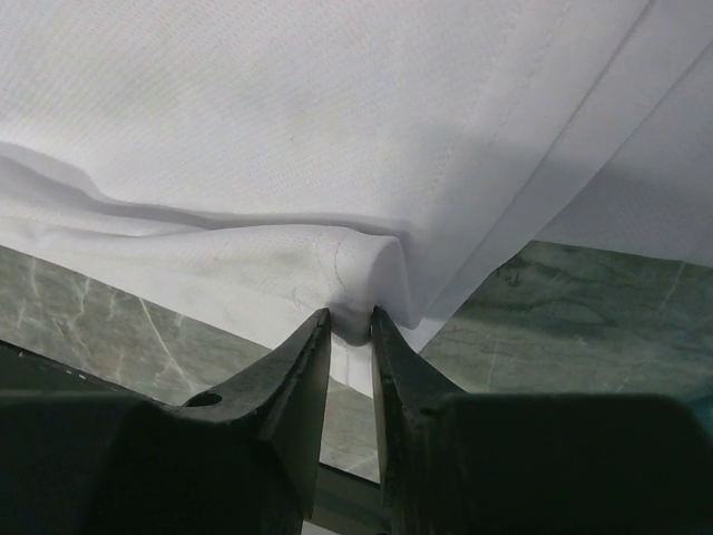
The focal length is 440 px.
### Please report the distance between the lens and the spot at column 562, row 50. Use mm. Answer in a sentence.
The depth of the spot at column 562, row 50 is 90 millimetres.

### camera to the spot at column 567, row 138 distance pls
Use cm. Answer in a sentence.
The spot at column 567, row 138 is at a depth of 10.2 centimetres.

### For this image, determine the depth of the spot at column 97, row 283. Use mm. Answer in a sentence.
The z-distance from the camera to the spot at column 97, row 283 is 213 millimetres.

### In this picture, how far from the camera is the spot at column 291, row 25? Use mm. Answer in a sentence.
The spot at column 291, row 25 is at a depth of 101 millimetres.

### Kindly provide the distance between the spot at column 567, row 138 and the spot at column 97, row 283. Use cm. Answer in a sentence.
The estimated distance from the spot at column 97, row 283 to the spot at column 567, row 138 is 21.4 centimetres.

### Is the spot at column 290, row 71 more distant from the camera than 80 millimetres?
yes

